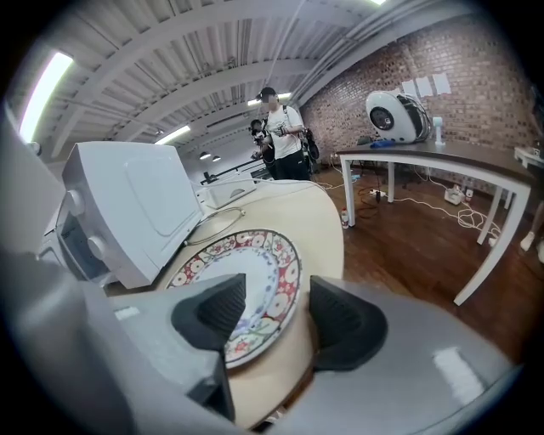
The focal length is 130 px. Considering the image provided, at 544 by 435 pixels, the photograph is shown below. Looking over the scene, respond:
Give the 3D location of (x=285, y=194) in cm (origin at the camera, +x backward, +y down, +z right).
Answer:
(-36.2, -5.6, 2.8)

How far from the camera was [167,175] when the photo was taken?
0.25 meters

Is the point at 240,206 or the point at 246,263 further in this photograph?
the point at 240,206

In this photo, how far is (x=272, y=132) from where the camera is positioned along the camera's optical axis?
1.39m

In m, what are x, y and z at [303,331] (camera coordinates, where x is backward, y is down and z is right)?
(-0.072, 0.083, 0.020)

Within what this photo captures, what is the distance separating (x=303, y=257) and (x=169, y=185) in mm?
325

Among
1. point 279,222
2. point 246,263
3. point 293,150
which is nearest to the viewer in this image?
point 246,263

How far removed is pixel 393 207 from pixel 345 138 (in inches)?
97.35

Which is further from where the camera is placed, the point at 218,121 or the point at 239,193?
the point at 218,121

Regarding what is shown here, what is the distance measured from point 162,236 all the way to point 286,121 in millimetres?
1565

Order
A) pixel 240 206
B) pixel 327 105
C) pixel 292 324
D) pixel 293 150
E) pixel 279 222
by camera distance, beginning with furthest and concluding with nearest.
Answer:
pixel 327 105, pixel 293 150, pixel 240 206, pixel 279 222, pixel 292 324

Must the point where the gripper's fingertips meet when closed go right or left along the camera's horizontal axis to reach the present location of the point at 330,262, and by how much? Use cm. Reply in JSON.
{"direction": "right", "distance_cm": 6.3}

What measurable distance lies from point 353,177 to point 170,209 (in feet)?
9.23

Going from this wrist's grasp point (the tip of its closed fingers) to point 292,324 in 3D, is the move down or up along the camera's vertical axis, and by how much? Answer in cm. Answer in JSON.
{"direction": "down", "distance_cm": 2.9}

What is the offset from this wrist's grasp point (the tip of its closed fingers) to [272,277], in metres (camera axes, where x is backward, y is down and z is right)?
(-0.016, 0.010, 0.004)

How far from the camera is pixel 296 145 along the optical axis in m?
1.43

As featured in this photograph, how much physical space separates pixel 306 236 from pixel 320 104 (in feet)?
14.11

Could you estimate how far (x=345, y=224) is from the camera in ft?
3.96

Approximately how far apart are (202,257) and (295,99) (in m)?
5.16

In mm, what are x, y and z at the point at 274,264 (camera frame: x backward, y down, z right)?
(-135, 54, 0)

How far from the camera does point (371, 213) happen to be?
1225mm

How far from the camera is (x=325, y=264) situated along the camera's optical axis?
0.12m

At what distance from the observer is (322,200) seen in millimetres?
256

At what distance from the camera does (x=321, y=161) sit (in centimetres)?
409.0

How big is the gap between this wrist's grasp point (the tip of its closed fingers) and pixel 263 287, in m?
0.02

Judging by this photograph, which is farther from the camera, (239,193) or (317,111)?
(317,111)

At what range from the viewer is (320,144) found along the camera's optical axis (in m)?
3.76
